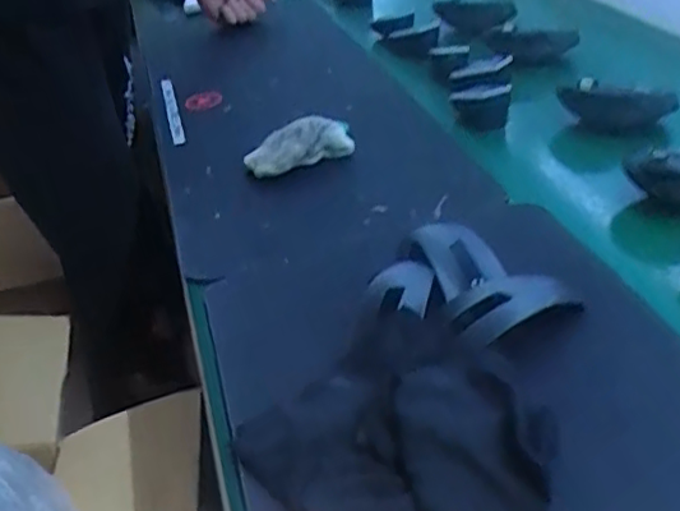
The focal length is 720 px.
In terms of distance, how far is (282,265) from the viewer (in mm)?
597

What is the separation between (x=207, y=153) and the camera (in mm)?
763

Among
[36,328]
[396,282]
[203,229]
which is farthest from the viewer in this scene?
[36,328]

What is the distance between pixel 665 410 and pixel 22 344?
734 mm

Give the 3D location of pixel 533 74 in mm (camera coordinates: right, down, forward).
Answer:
(244, -227, 912)

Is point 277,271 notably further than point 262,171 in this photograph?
No

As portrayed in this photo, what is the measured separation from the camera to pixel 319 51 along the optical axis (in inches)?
40.12

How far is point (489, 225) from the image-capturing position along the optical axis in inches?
25.37

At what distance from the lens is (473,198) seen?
2.138 feet

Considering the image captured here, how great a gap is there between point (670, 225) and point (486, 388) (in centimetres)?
29.6

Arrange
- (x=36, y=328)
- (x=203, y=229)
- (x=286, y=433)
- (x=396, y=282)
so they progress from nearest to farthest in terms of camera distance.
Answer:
(x=286, y=433) → (x=396, y=282) → (x=203, y=229) → (x=36, y=328)

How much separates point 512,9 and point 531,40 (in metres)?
0.16

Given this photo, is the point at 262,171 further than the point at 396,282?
Yes

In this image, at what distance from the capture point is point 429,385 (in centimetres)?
43.5

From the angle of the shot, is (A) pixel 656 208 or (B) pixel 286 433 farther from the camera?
(A) pixel 656 208

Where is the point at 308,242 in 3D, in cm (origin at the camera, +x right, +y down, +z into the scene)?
(-2.8, -1.2, 62.4)

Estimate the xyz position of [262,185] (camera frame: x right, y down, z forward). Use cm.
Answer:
(-7.8, -7.0, 72.1)

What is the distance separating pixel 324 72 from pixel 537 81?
0.951 ft

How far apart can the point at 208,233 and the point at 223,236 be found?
0.02 metres

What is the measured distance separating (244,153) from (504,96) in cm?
28.7

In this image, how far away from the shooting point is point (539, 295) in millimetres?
488

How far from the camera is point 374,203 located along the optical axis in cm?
65.3

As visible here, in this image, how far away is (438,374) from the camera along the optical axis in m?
0.45
